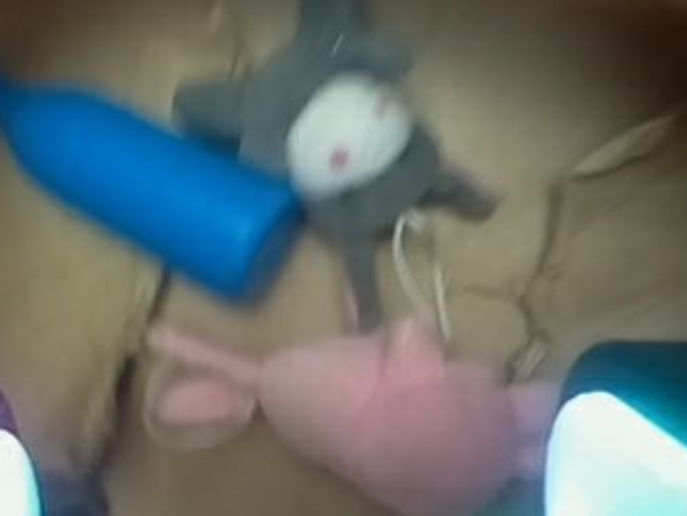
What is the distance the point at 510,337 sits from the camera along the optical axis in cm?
21.7

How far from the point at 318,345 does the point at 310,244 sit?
41 mm

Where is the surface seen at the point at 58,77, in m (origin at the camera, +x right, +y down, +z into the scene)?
(-0.096, -0.060, 0.216)

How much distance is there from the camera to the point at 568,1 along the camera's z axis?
20.4 centimetres

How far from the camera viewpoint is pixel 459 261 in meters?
0.22

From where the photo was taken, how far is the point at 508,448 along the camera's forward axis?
0.607ft

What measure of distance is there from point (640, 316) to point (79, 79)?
0.627 feet

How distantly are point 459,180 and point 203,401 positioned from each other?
10.2 centimetres

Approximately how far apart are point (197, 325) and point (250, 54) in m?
0.09

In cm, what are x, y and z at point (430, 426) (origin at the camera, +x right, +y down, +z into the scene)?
(2.1, 4.1, 17.6)

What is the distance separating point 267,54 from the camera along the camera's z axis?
21.0 centimetres

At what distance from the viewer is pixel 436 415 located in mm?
176

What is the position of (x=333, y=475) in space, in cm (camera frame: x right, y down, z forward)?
(-0.3, 6.7, 22.0)

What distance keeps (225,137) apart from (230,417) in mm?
86

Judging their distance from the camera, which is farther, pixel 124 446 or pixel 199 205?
pixel 124 446

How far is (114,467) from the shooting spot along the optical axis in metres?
0.22

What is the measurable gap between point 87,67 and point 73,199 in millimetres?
53

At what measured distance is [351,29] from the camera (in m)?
0.19

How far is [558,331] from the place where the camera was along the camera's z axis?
8.48 inches
